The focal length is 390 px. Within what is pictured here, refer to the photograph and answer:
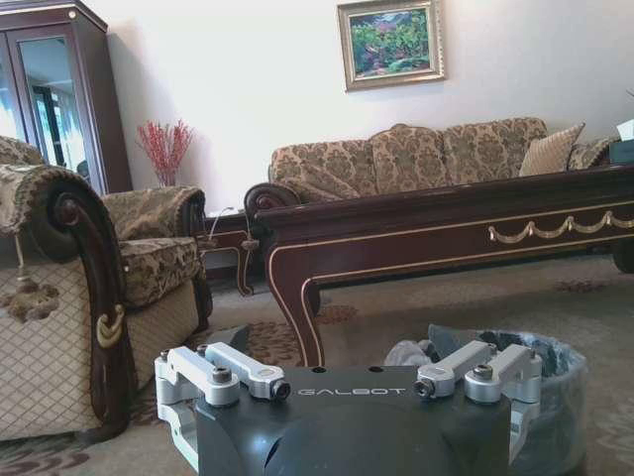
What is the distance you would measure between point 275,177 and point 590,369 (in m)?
2.239

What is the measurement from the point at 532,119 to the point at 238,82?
2240 millimetres

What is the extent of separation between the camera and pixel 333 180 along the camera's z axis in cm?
241.1

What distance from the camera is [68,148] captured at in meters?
2.735

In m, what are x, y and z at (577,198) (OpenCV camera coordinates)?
(0.703, -0.121, 1.050)

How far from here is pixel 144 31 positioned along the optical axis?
300.6 cm

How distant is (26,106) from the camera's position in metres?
2.656

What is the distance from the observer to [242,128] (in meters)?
3.097

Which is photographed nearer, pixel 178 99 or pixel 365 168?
pixel 365 168

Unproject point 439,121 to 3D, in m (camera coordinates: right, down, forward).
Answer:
(0.969, -0.975, 3.112)

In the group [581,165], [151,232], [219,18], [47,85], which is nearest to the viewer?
[151,232]

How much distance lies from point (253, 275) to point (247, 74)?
1578mm

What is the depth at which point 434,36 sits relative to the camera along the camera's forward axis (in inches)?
119.11

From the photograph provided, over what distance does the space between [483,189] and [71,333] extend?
3.497 ft

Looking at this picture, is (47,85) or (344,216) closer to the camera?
(344,216)

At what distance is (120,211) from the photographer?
167.1 centimetres

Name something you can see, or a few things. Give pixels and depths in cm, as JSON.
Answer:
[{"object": "bin", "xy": [561, 397], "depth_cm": 45.8}, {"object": "table", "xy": [446, 223], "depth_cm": 105.0}]

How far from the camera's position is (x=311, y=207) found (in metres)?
0.998
